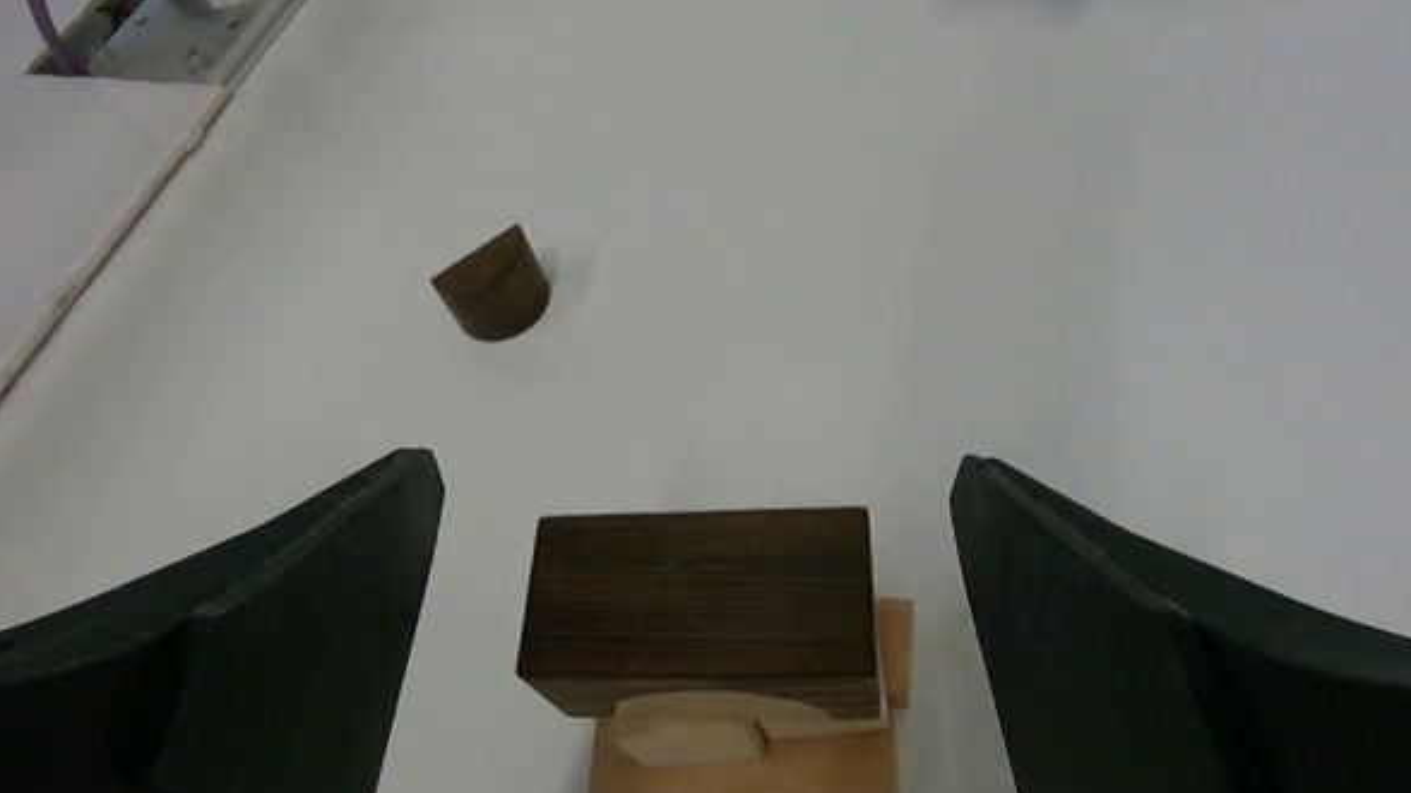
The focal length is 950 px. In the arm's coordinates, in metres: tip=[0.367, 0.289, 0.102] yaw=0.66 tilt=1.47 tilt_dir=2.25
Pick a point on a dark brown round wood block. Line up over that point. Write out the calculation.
Dark brown round wood block: at (498, 289)
Where the gripper would land: (707, 545)
Gap right in the picture ~ -0.080 m
Gap up in the picture ~ 0.129 m
Picture right, in the arm's axes = (cos(yaw), sin(yaw)) = (cos(0.66), sin(0.66)) = (0.790, 0.613)
Picture up, in the arm's axes = (-sin(yaw), cos(yaw)) = (-0.613, 0.790)
Move = gap right * picture right + gap up * picture up = -0.080 * (0.790, 0.613) + 0.129 * (-0.613, 0.790) = (-0.142, 0.053) m
Goal = tip + move = (0.367, 0.289) + (-0.142, 0.053) = (0.225, 0.342) m
Distance to move = sqrt((-0.142)**2 + 0.053**2) = 0.152 m
Lined up to begin with (within 0.02 m)? 0.152 >= 0.02, so no
